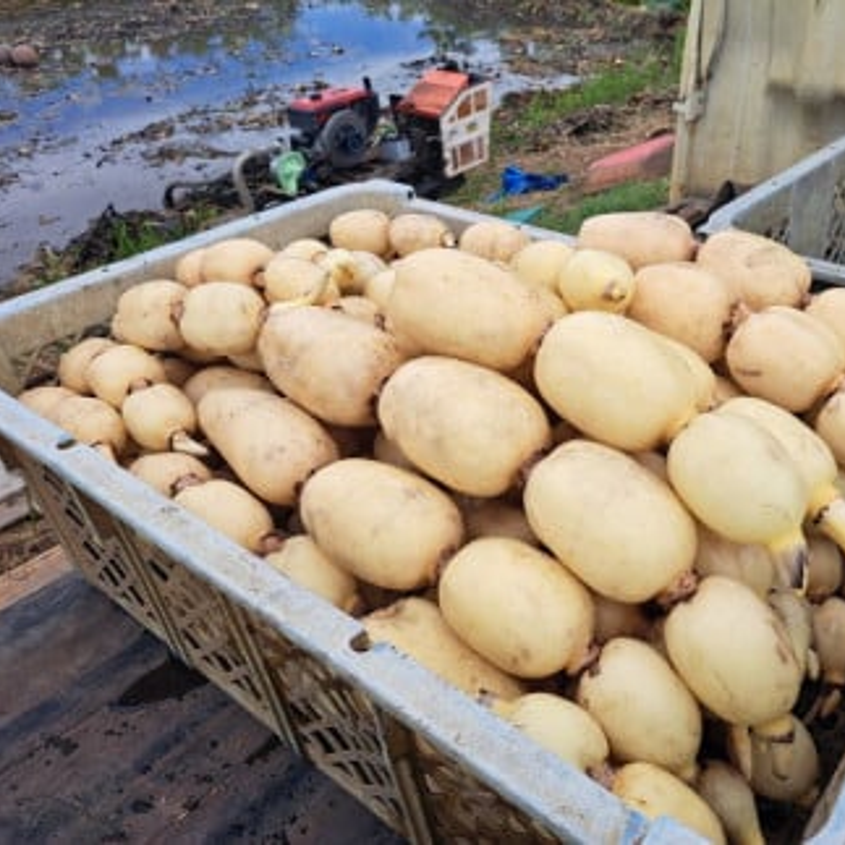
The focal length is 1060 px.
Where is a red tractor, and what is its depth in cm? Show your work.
Location: (364, 142)
Edge pixels: (166, 194), (490, 108)
Apparent size = √((490 − 166)² + (194 − 108)²) = 335 px
Real size ≈ 144.1 cm
Depth = focal length × real size / apparent size = 1060 × 144.1 / 335 = 456.0 cm
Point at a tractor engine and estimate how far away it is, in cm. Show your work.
Location: (333, 124)
Edge pixels: (289, 142), (380, 108)
Apparent size = √((380 − 289)² + (142 − 108)²) = 97 px
Real size ≈ 40.8 cm
Depth = focal length × real size / apparent size = 1060 × 40.8 / 97 = 445.9 cm
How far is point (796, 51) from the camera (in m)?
2.863
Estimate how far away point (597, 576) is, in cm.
132.9
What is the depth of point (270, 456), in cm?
150.7
